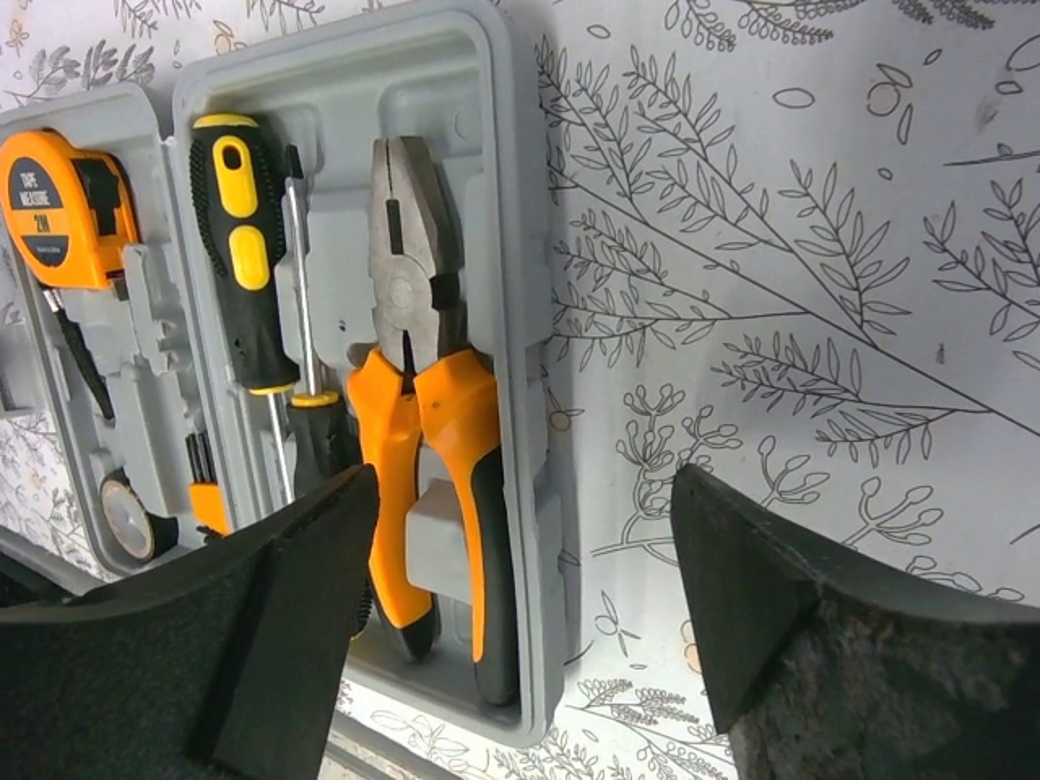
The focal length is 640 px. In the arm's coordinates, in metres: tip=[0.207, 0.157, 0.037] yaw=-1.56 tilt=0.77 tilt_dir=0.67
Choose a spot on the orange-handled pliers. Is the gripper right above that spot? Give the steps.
Orange-handled pliers: pixel (424, 385)
Going straight down, the gripper lands at: (545, 461)
Error right in the picture: about -0.033 m
Error up in the picture: about 0.016 m
Picture right, in the arm's axes = (cos(yaw), sin(yaw)) = (cos(-1.56), sin(-1.56)) = (0.011, -1.000)
Picture up, in the arm's axes = (-sin(yaw), cos(yaw)) = (1.000, 0.011)
Move = error right * picture right + error up * picture up = -0.033 * (0.011, -1.000) + 0.016 * (1.000, 0.011) = (0.016, 0.033) m
Target = tip + move = (0.207, 0.157) + (0.016, 0.033) = (0.223, 0.190) m
Distance to move = sqrt(0.016^2 + 0.033^2) = 0.037 m
Lined up (within 0.02 m)? 0.037 >= 0.02, so no
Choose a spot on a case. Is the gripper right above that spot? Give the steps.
Case: pixel (439, 72)
Going straight down, the gripper lands at: (545, 461)
Error right in the picture: about -0.040 m
Error up in the picture: about 0.094 m
Picture right, in the arm's axes = (cos(yaw), sin(yaw)) = (cos(-1.56), sin(-1.56)) = (0.011, -1.000)
Picture up, in the arm's axes = (-sin(yaw), cos(yaw)) = (1.000, 0.011)
Move = error right * picture right + error up * picture up = -0.040 * (0.011, -1.000) + 0.094 * (1.000, 0.011) = (0.094, 0.041) m
Target = tip + move = (0.207, 0.157) + (0.094, 0.041) = (0.301, 0.198) m
Distance to move = sqrt(0.094^2 + 0.041^2) = 0.103 m
Lined up (within 0.02 m)? 0.103 >= 0.02, so no
